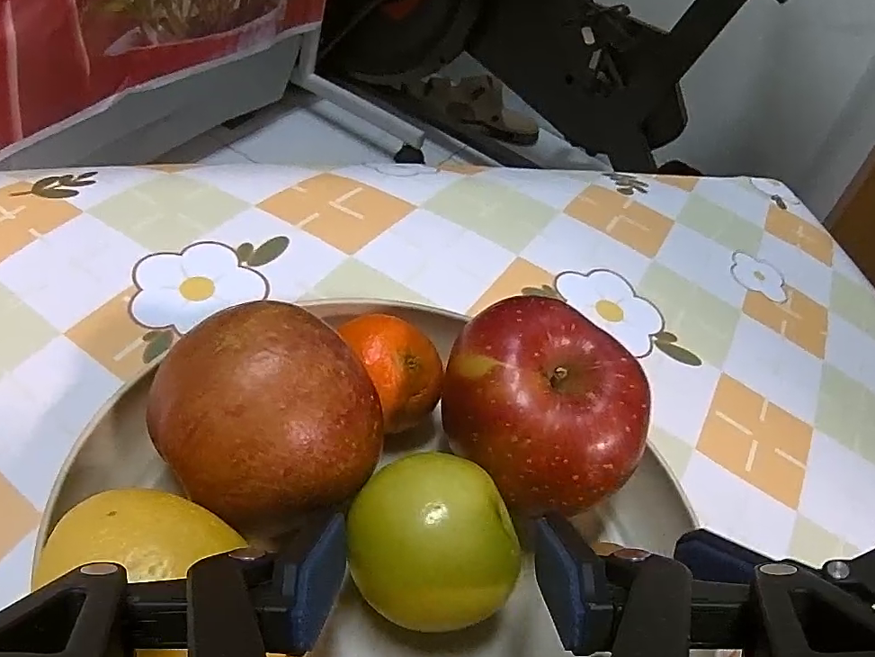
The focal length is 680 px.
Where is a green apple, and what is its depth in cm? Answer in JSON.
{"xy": [433, 542], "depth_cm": 15.6}
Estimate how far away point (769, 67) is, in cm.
106.0
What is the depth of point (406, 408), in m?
0.21
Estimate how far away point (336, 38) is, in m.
1.16
